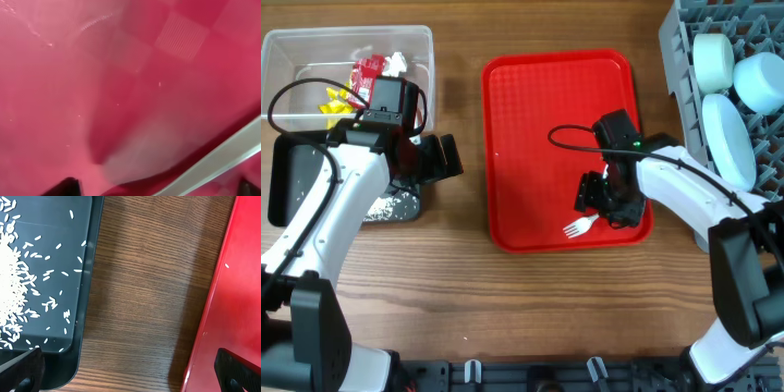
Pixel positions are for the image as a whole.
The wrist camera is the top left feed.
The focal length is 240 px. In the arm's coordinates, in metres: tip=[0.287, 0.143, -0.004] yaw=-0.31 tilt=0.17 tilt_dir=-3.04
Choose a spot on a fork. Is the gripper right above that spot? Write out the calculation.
Fork: at (255, 131)
Spot straight below the gripper: (158, 178)
Gap right in the picture ≈ 0.033 m
Gap up in the picture ≈ 0.028 m
Picture right, in the arm's axes = (cos(yaw), sin(yaw)) = (cos(-0.31), sin(-0.31)) = (0.952, -0.305)
Picture up, in the arm's axes = (-sin(yaw), cos(yaw)) = (0.305, 0.952)
Move = gap right × picture right + gap up × picture up = 0.033 × (0.952, -0.305) + 0.028 × (0.305, 0.952) = (0.040, 0.017) m
New position = tip + move = (0.287, 0.143) + (0.040, 0.017) = (0.327, 0.160) m
Distance to move = √(0.040² + 0.017²) = 0.043 m
Lined up (within 0.02 m)? 0.043 ≥ 0.02, so no
